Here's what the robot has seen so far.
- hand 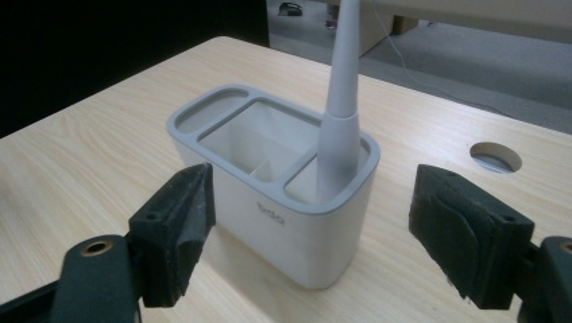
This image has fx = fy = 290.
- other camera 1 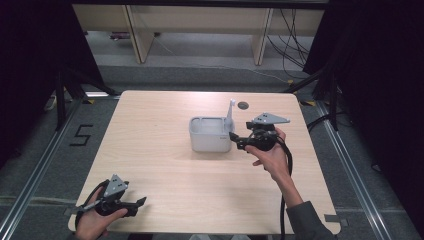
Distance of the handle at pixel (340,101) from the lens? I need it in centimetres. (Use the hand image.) About 13.9 cm.
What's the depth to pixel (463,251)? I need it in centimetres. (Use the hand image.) About 7.4 cm.
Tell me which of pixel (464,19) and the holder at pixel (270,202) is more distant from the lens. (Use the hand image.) Pixel (464,19).
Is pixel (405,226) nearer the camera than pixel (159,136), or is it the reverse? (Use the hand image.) Pixel (405,226).
